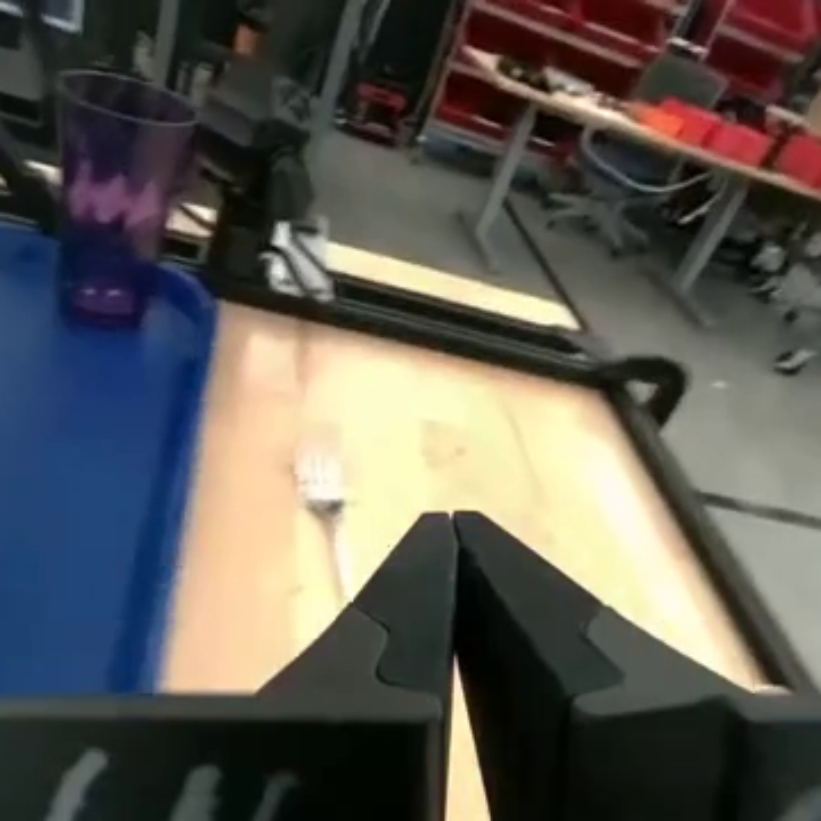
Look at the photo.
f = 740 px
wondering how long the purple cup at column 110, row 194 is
Around 165 mm long.
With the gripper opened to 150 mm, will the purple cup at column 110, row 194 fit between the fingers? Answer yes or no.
Yes.
